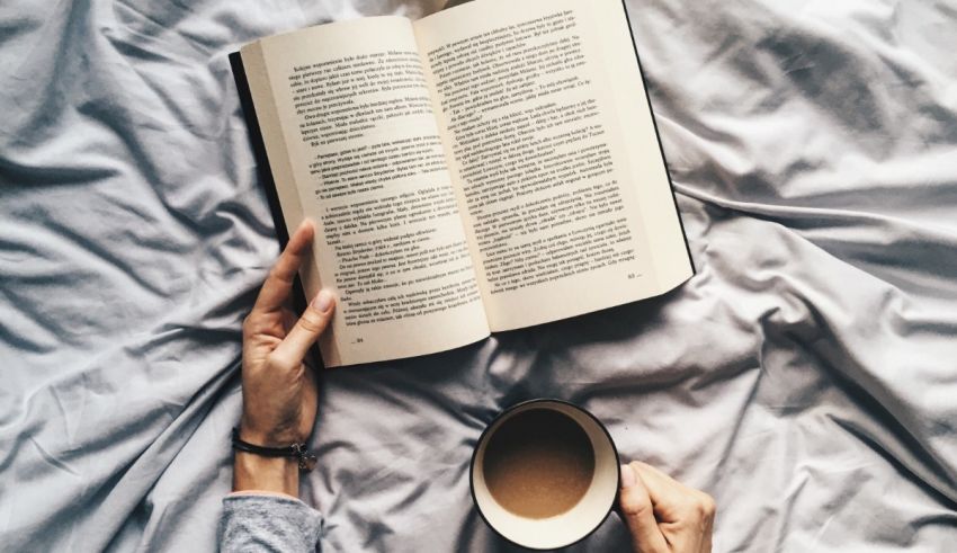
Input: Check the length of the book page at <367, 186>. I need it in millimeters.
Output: 200 mm.
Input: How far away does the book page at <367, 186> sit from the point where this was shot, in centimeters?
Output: 56.3 cm.
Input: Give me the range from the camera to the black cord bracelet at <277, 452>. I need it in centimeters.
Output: 58.0 cm.
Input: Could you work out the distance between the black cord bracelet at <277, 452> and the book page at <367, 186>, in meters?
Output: 0.169 m.
